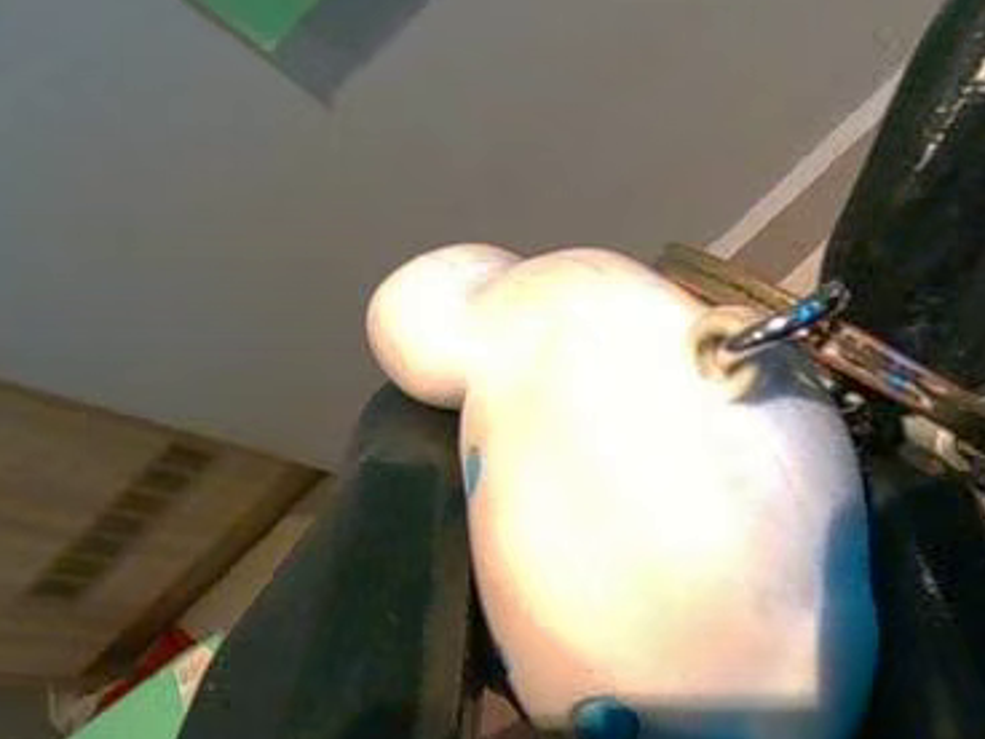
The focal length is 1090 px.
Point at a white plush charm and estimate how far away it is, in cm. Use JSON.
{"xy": [649, 539], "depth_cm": 6.3}
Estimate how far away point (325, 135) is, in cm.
68.2
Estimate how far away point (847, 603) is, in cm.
6.3
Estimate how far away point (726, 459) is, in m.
0.064
